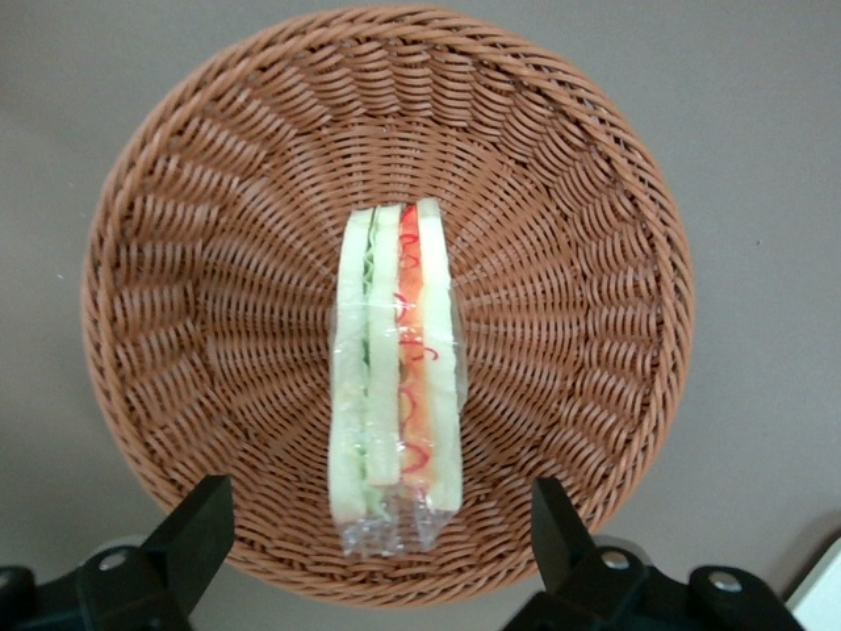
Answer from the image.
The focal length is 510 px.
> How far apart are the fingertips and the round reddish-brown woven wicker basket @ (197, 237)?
185 mm
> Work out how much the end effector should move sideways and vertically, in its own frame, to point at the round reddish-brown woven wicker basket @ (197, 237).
left: 109 mm, up: 79 mm
